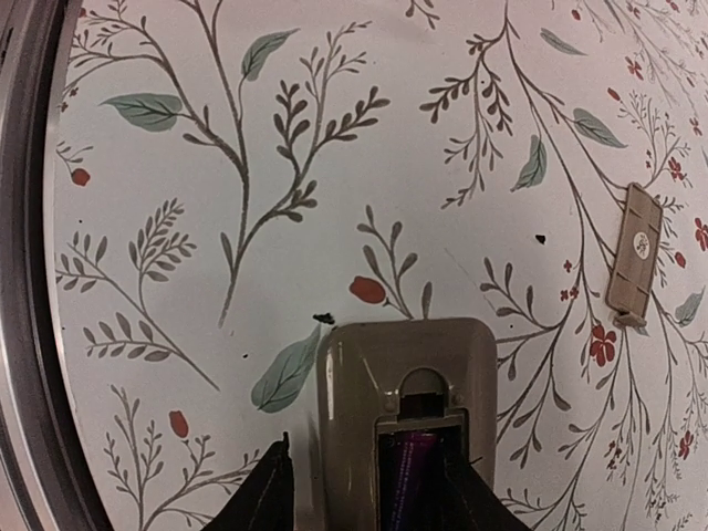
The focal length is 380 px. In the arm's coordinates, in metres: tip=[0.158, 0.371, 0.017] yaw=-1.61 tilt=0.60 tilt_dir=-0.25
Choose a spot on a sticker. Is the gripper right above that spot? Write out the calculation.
Sticker: pixel (643, 246)
Going straight down, the gripper lands at: (360, 455)
Error right in the picture ~ 0.119 m
Error up in the picture ~ 0.061 m
Picture right, in the arm's axes = (cos(yaw), sin(yaw)) = (cos(-1.61), sin(-1.61)) = (-0.039, -0.999)
Picture up, in the arm's axes = (-sin(yaw), cos(yaw)) = (0.999, -0.039)
Move = error right * picture right + error up * picture up = 0.119 * (-0.039, -0.999) + 0.061 * (0.999, -0.039) = (0.056, -0.121) m
Target = tip + move = (0.158, 0.371) + (0.056, -0.121) = (0.214, 0.250) m
Length of the move = sqrt(0.056**2 + (-0.121)**2) = 0.133 m
Lined up (within 0.02 m)? 0.133 >= 0.02, so no
